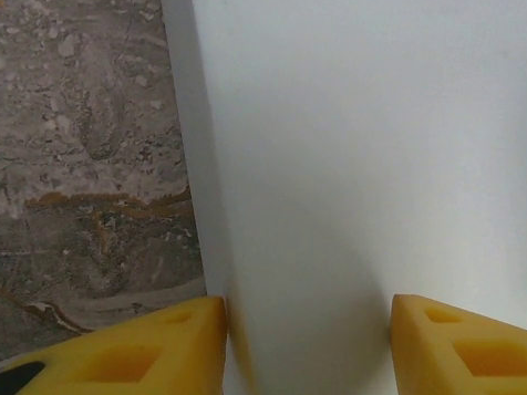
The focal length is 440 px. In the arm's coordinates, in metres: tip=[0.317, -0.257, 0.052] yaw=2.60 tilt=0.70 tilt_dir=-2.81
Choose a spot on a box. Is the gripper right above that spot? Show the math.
Box: pixel (406, 113)
Spot straight below the gripper: (307, 321)
Gap right in the image ≈ 0.022 m
Gap up in the image ≈ 0.045 m
Image right, in the arm's axes = (cos(yaw), sin(yaw)) = (cos(2.60), sin(2.60)) = (-0.857, 0.516)
Image up, in the arm's axes = (-sin(yaw), cos(yaw)) = (-0.516, -0.857)
Move = gap right · image right + gap up · image up = 0.022 · (-0.857, 0.516) + 0.045 · (-0.516, -0.857) = (-0.042, -0.027) m
New position = tip + move = (0.317, -0.257) + (-0.042, -0.027) = (0.275, -0.284) m
Length of the move = √((-0.042)² + (-0.027)²) = 0.050 m
Lined up (within 0.02 m)? 0.050 ≥ 0.02, so no
